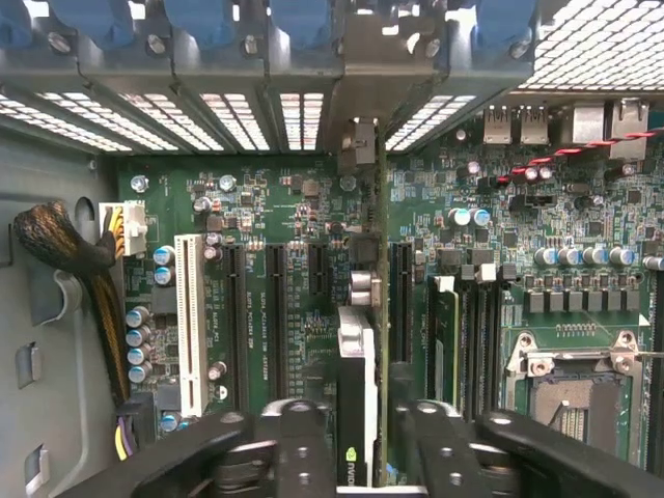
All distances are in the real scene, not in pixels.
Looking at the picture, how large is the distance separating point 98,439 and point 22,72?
0.161 metres

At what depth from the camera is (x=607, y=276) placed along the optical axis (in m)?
0.210

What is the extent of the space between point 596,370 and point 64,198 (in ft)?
0.873

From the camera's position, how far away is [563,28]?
0.113m

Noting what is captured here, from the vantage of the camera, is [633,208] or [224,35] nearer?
[224,35]

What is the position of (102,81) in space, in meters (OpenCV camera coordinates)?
(-0.052, -0.039, 0.092)

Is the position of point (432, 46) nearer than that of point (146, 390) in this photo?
Yes

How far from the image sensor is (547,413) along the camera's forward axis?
214 mm

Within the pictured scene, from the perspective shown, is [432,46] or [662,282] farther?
[662,282]

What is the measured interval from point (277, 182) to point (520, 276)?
0.132 meters

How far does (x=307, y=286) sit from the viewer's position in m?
0.204

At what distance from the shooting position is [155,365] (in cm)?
20.0

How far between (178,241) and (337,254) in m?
0.075

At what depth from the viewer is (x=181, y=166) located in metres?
0.195

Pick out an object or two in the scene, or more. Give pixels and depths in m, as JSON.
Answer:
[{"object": "green motherboard", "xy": [292, 208], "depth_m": 0.200}, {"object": "silvery metal bracket", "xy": [358, 140], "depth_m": 0.129}, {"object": "gpu", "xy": [355, 363], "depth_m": 0.135}]

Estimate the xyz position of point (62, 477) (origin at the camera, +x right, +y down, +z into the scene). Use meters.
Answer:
(-0.106, 0.088, 0.159)

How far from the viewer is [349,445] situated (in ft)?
0.454

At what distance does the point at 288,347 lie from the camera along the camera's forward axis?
8.07 inches
